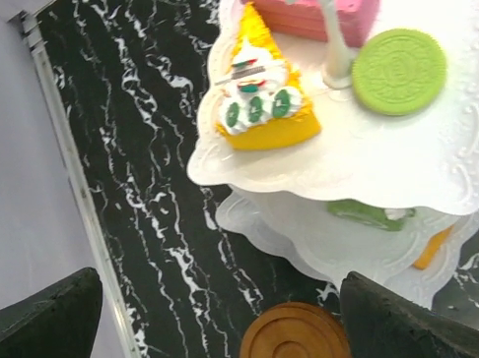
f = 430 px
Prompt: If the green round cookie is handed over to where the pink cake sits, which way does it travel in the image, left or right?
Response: Left

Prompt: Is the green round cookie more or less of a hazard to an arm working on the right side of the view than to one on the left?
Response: More

